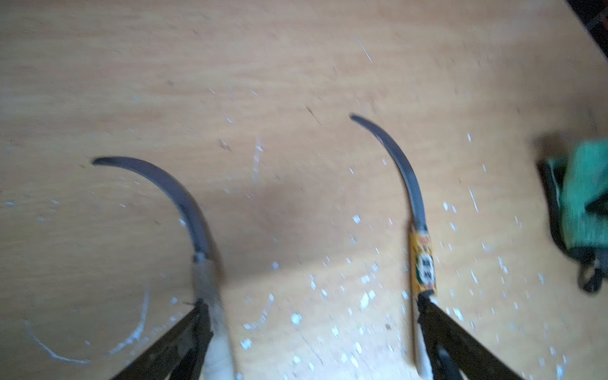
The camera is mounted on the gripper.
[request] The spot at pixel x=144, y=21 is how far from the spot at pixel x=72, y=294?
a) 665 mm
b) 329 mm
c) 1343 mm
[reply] b) 329 mm
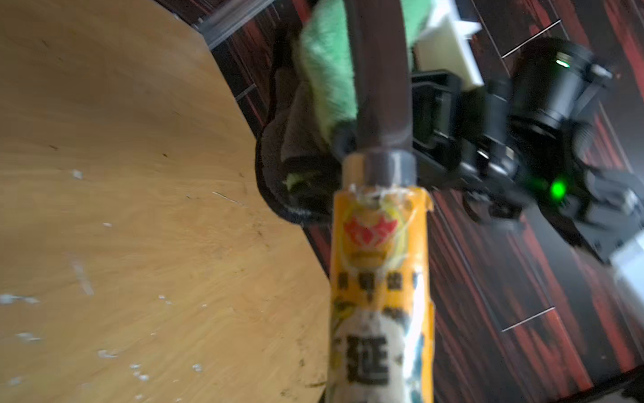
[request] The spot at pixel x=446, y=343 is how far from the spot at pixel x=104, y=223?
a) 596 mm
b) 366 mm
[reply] a) 596 mm
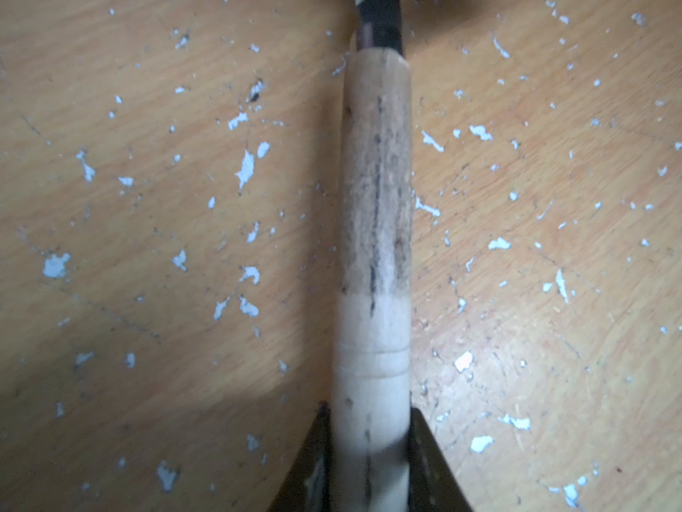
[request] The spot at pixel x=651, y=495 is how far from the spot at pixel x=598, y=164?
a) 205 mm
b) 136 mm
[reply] b) 136 mm
